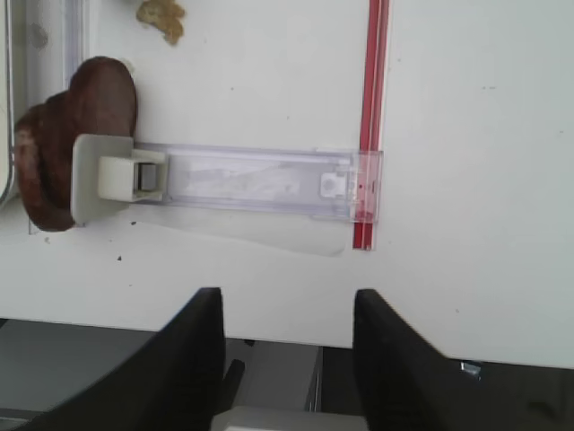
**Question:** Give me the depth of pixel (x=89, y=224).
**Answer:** 25.4 cm

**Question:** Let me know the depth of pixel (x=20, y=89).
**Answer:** 23.2 cm

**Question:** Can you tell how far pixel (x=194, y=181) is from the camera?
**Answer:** 24.5 cm

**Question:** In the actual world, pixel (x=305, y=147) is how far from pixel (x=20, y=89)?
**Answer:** 15.3 cm

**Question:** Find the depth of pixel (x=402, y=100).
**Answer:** 23.1 cm

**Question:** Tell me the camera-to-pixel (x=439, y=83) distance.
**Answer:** 22.8 cm

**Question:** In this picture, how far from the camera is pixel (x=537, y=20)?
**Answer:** 22.1 cm

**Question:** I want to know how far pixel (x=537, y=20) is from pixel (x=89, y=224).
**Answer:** 26.3 cm

